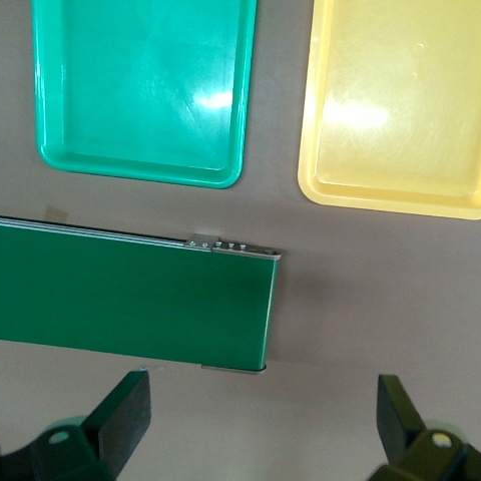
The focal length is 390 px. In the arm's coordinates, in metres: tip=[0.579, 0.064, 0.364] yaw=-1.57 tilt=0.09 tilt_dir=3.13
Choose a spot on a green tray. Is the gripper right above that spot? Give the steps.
Green tray: pixel (142, 79)
Where the gripper would land: (282, 230)
Error right in the image ≈ -0.169 m
Error up in the image ≈ 0.193 m
Image right, in the arm's axes = (cos(yaw), sin(yaw)) = (cos(-1.57), sin(-1.57)) = (0.001, -1.000)
Image up, in the arm's axes = (-sin(yaw), cos(yaw)) = (1.000, 0.001)
Move = error right × image right + error up × image up = -0.169 × (0.001, -1.000) + 0.193 × (1.000, 0.001) = (0.193, 0.169) m
Goal = tip + move = (0.579, 0.064) + (0.193, 0.169) = (0.772, 0.233) m
Distance to move = √(0.193² + 0.169²) = 0.257 m
Lined up (within 0.02 m)? 0.257 ≥ 0.02, so no
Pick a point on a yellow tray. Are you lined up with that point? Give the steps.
Yellow tray: pixel (418, 84)
Where the gripper would land: (282, 230)
Error right in the image ≈ 0.172 m
Error up in the image ≈ 0.183 m
Image right, in the arm's axes = (cos(yaw), sin(yaw)) = (cos(-1.57), sin(-1.57)) = (0.001, -1.000)
Image up, in the arm's axes = (-sin(yaw), cos(yaw)) = (1.000, 0.001)
Move = error right × image right + error up × image up = 0.172 × (0.001, -1.000) + 0.183 × (1.000, 0.001) = (0.183, -0.172) m
Goal = tip + move = (0.579, 0.064) + (0.183, -0.172) = (0.762, -0.108) m
Distance to move = √(0.183² + (-0.172)²) = 0.251 m
Lined up (within 0.02 m)? 0.251 ≥ 0.02, so no
